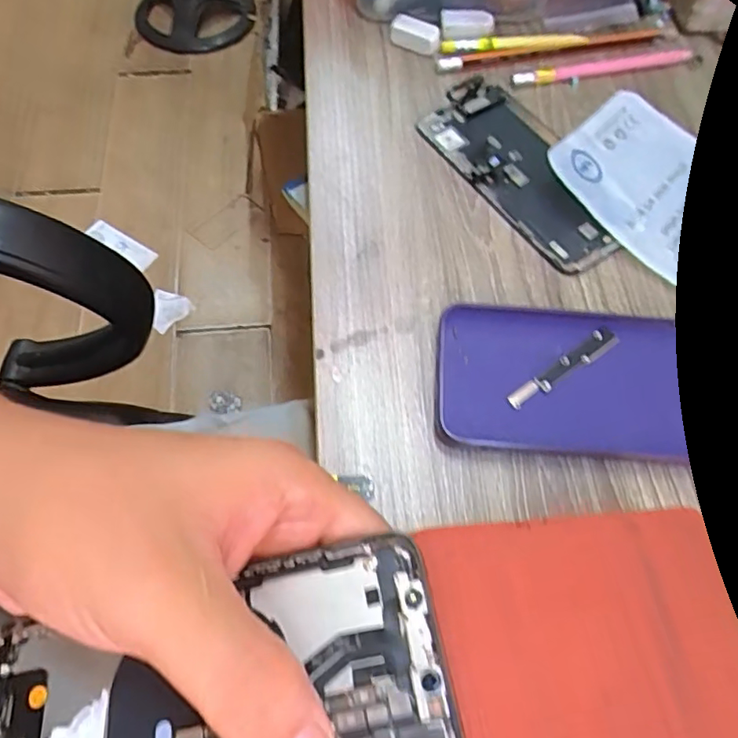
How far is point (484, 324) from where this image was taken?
273 mm

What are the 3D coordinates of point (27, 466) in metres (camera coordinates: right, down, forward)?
(-0.096, 0.028, 0.159)

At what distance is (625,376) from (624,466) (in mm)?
45

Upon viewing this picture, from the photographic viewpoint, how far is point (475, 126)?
337 millimetres

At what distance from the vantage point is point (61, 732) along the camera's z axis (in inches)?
6.39

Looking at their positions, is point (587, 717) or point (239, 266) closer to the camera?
point (587, 717)

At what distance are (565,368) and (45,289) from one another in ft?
1.188

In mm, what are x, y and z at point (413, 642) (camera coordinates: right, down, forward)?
(13, 77, 159)

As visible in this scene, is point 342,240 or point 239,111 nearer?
point 342,240

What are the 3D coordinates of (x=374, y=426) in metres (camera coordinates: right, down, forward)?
(0.002, 0.027, 0.259)

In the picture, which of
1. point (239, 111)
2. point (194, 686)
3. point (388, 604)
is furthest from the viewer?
point (239, 111)

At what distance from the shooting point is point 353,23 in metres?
0.376

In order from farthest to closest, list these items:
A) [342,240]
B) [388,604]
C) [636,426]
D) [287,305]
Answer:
[287,305], [342,240], [636,426], [388,604]

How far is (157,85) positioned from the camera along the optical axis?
1.385 meters

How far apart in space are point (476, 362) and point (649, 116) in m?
0.207

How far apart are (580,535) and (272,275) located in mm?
1020

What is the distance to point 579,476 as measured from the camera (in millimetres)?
251

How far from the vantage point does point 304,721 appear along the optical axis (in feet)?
0.443

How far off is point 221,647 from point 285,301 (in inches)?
40.99

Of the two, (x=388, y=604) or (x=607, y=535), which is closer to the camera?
(x=388, y=604)

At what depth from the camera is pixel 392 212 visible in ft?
1.019

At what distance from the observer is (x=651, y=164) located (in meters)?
0.328

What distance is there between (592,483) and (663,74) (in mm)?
283
